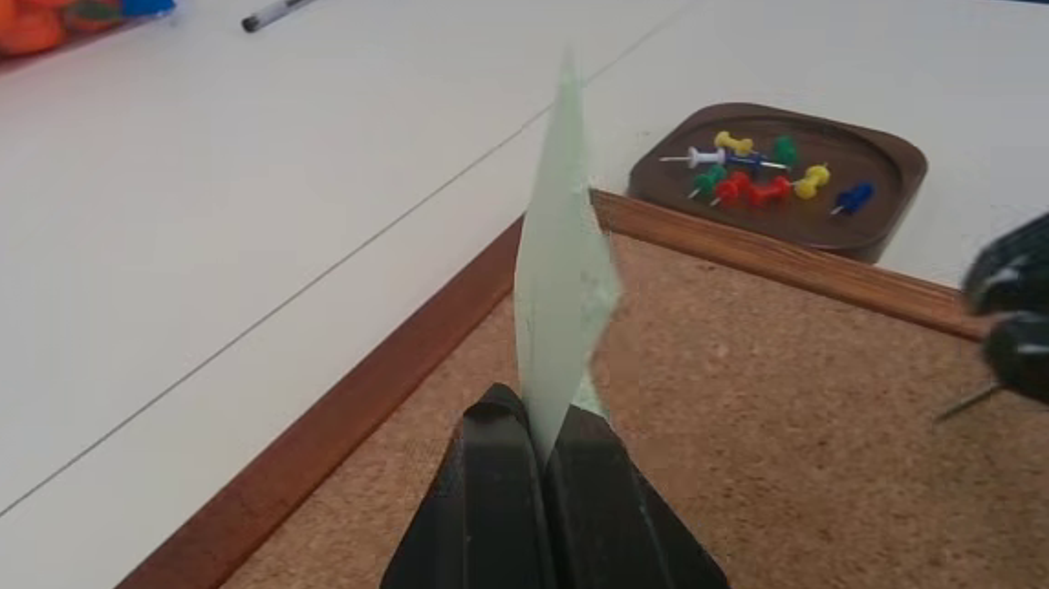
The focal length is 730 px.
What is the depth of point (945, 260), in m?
0.226
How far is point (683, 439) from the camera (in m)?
0.173
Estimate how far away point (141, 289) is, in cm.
25.0
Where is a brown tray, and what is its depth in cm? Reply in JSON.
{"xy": [859, 154], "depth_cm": 26.3}
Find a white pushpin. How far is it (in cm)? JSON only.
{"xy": [692, 158], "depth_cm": 26.4}
